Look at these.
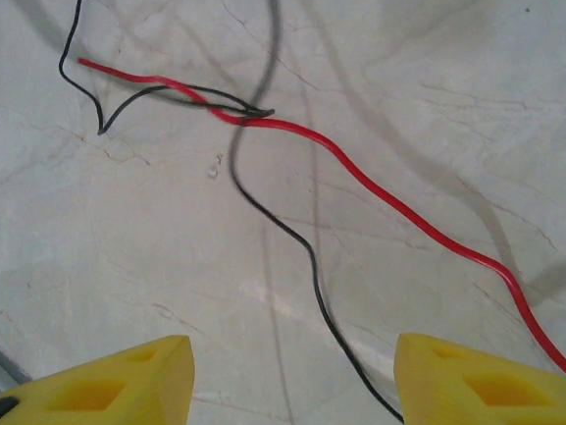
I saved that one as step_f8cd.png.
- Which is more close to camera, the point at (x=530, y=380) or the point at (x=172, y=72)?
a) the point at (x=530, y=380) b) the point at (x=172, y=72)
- a)
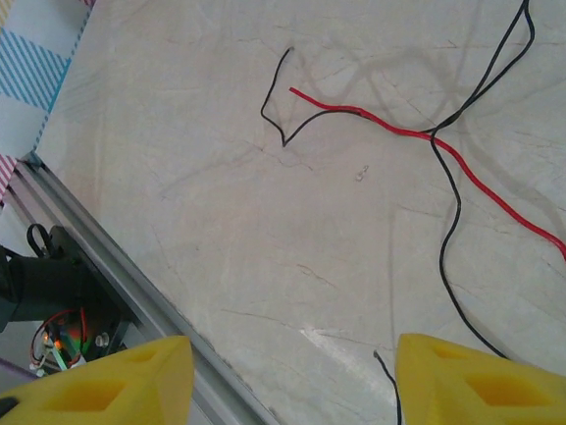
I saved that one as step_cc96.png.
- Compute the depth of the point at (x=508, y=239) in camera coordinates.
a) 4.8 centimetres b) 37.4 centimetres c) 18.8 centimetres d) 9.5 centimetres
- c)
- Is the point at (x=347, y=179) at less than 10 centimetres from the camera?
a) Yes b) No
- b)
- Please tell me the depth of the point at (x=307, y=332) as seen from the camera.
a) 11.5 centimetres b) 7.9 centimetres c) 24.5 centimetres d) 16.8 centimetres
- c)
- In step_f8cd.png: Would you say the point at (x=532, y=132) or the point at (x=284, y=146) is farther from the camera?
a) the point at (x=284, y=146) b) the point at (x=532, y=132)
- a)
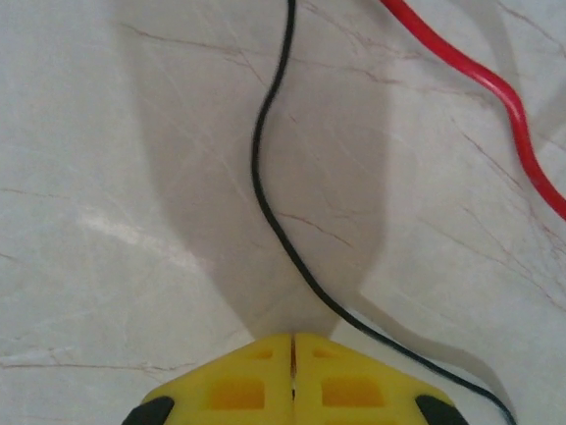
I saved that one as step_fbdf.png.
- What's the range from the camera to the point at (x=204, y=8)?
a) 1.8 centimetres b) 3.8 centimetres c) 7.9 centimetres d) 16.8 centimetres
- c)
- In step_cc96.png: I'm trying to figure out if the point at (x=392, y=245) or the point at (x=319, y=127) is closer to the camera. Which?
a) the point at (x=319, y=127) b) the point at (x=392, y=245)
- b)
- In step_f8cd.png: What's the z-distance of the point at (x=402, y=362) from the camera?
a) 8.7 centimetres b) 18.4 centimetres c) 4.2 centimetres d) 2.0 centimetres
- a)
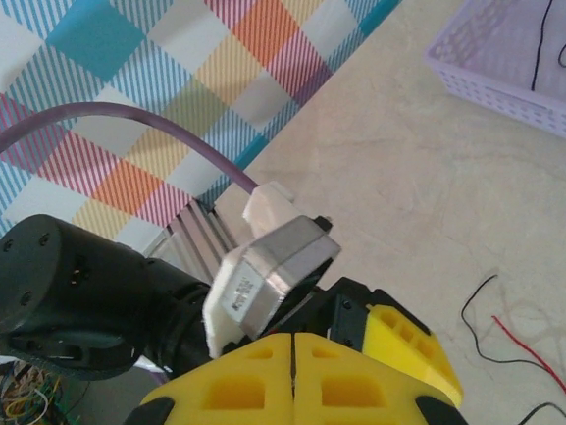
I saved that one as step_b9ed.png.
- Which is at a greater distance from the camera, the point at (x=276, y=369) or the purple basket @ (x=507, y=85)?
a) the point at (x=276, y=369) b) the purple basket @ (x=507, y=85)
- b)
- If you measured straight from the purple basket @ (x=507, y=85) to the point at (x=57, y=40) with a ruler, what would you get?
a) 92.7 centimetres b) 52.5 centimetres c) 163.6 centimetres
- b)
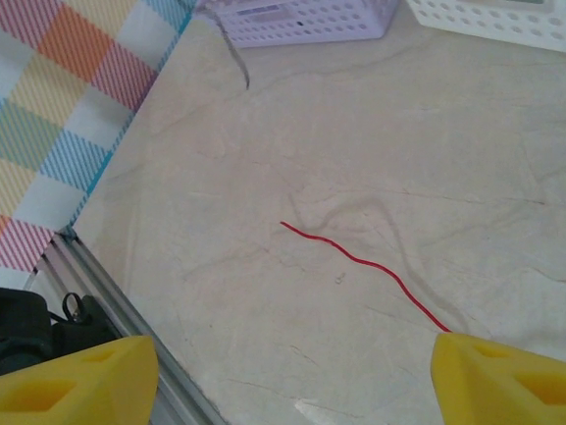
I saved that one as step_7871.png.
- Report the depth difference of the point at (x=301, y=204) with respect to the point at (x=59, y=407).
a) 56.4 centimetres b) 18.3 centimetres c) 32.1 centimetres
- c)
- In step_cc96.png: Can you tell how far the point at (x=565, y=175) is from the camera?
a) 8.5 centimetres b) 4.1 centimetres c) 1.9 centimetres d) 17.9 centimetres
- d)
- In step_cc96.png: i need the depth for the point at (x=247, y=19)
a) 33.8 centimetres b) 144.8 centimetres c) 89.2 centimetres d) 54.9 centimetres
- a)
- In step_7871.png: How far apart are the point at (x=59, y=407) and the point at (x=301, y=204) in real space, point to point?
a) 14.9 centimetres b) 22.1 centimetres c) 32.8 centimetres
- c)
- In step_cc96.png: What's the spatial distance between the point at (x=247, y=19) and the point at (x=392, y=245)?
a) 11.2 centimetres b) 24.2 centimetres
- b)
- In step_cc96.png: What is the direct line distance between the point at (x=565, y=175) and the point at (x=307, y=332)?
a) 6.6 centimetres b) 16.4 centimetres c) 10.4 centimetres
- b)
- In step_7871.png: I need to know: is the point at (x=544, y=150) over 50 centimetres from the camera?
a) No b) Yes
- a)
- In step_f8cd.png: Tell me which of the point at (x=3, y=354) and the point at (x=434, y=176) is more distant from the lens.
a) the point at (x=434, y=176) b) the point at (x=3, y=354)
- b)
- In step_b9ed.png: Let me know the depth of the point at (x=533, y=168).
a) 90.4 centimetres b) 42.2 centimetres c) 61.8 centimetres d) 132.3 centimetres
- b)
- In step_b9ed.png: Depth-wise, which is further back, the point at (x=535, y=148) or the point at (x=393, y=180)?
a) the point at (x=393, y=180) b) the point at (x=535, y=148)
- a)
